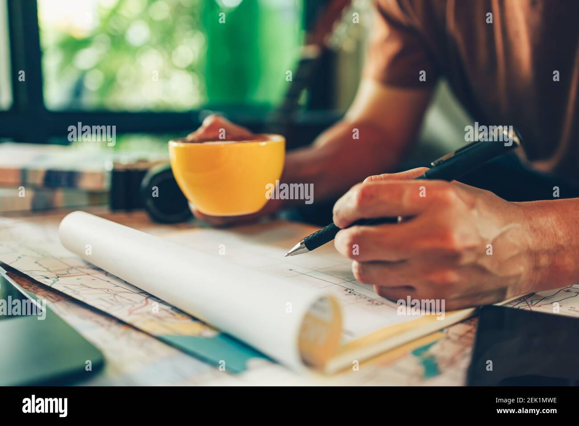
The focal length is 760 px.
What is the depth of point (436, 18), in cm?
85.6
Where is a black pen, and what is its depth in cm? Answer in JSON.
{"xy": [436, 173], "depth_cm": 46.3}
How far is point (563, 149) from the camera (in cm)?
79.3
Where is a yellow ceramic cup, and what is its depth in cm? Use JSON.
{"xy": [228, 173], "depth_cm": 57.2}
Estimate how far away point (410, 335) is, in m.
0.413
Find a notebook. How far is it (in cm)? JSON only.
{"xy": [258, 289], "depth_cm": 40.2}
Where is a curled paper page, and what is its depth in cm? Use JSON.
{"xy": [214, 290], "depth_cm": 41.4}
